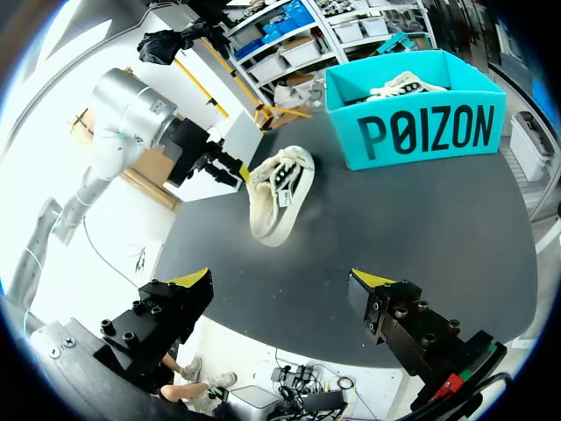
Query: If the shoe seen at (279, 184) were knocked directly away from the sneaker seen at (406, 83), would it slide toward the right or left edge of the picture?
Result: left
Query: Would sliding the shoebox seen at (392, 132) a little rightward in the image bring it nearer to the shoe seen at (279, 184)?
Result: no
